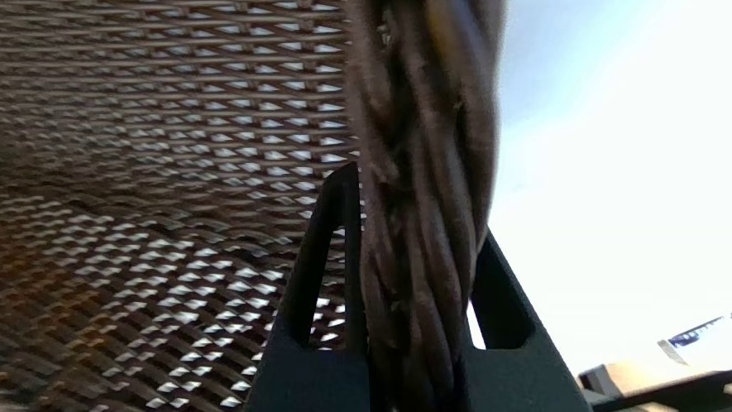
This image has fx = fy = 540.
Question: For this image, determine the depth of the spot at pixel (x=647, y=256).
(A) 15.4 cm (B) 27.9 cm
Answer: (B) 27.9 cm

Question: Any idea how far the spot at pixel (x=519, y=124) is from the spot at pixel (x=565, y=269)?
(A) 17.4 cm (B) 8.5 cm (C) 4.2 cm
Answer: (B) 8.5 cm

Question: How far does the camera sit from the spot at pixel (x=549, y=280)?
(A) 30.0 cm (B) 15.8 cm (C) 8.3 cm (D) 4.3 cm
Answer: (A) 30.0 cm

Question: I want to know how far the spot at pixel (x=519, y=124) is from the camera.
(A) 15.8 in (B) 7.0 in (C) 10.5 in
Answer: (C) 10.5 in

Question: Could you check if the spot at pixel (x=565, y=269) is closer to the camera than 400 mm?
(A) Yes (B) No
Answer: (A) Yes

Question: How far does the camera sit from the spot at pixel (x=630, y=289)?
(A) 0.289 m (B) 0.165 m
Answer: (A) 0.289 m

